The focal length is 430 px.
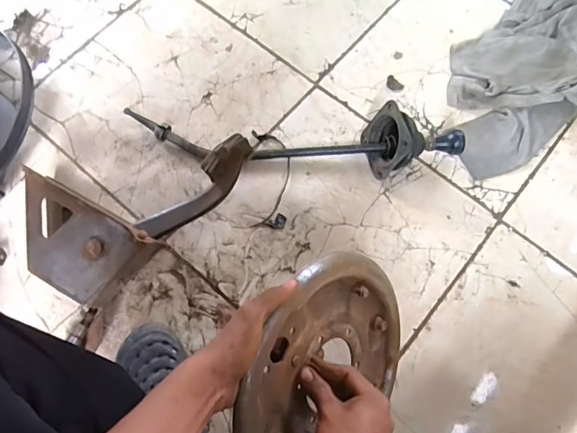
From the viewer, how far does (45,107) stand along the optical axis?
0.791 metres

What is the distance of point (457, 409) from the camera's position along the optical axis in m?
0.646

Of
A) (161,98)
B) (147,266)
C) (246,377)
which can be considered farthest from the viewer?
(161,98)

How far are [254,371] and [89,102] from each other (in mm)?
597

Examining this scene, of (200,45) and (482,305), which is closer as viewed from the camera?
(482,305)

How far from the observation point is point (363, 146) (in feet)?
2.471

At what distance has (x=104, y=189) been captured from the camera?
0.743 m

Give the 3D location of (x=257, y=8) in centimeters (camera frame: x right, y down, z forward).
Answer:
(-6.0, -39.9, 83.3)

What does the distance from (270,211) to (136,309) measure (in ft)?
0.879

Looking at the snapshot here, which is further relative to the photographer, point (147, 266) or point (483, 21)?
point (483, 21)

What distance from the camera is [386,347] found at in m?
0.632

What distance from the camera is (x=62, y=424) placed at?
14.70 inches

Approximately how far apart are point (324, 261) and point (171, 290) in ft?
1.018

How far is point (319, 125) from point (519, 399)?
0.537m

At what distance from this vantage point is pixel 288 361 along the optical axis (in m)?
0.483

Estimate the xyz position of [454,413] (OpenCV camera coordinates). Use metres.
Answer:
(0.245, 0.290, 0.644)

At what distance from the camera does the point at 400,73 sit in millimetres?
800

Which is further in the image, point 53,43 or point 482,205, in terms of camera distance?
point 53,43

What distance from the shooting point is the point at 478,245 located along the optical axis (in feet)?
2.361

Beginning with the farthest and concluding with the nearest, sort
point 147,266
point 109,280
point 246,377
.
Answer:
point 147,266, point 109,280, point 246,377

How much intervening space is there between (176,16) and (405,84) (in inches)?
17.82

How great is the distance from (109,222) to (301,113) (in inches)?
14.74

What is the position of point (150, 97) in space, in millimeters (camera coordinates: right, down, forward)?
(-252, -217, 786)
